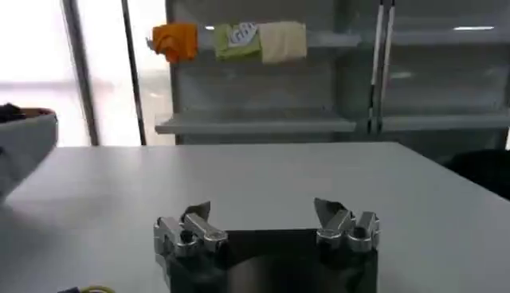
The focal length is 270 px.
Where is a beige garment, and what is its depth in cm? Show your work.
Position in the image: (284, 33)
Edges: (261, 44), (305, 39)
Apparent size = √((305 - 261)² + (44 - 39)²) = 44 px
Physical size ≈ 18.4 cm
Distance from the camera = focal length × physical size / apparent size = 270 × 18.4 / 44 = 112.9 cm
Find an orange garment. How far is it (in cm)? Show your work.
Position in the image: (174, 36)
Edges: (153, 42), (197, 42)
Apparent size = 197 - 153 = 44 px
Physical size ≈ 18.7 cm
Distance from the camera = focal length × physical size / apparent size = 270 × 18.7 / 44 = 114.8 cm
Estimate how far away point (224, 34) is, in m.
1.084
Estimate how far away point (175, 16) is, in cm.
143.0
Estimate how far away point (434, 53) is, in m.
1.433
